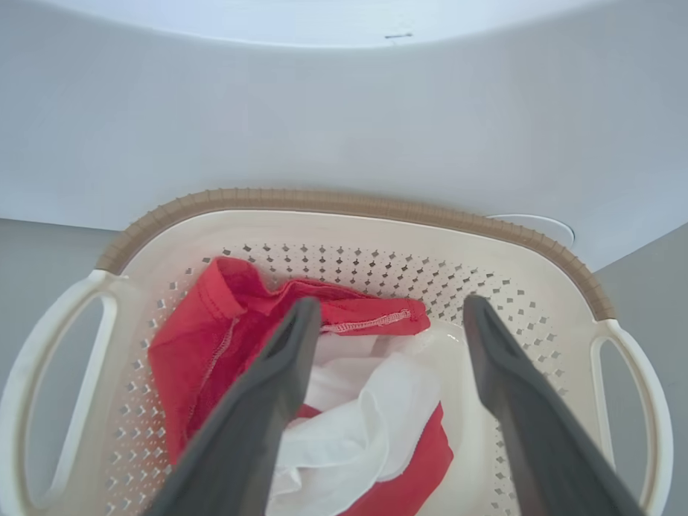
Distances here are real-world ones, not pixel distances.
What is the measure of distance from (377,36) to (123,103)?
0.500 ft

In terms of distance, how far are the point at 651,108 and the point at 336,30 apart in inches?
6.62

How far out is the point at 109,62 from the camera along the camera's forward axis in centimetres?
19.9

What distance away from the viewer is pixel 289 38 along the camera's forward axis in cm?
17.3

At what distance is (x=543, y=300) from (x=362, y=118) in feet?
0.50

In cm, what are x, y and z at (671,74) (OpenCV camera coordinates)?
(15.7, -9.0, 15.4)

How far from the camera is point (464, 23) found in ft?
0.50

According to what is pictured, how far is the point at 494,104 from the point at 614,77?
0.06 m

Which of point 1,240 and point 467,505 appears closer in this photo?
point 467,505

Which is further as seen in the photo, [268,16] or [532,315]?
[532,315]

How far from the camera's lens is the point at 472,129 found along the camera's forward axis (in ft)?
0.68

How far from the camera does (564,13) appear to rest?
0.14 meters

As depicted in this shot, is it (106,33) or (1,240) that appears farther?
(1,240)

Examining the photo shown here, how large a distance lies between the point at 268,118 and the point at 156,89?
0.06 m

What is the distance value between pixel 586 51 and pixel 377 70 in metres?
0.10

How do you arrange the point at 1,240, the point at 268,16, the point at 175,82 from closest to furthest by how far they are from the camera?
1. the point at 268,16
2. the point at 175,82
3. the point at 1,240

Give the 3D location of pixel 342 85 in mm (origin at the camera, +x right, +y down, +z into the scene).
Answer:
(0, -89, 192)

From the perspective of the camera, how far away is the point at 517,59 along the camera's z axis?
0.16 metres

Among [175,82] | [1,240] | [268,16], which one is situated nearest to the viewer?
[268,16]

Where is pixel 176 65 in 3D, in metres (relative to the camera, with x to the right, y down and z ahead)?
(-0.083, -0.097, 0.195)

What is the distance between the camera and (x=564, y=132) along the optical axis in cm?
19.8

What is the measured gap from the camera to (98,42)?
0.19 meters

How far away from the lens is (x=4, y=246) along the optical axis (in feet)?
1.14
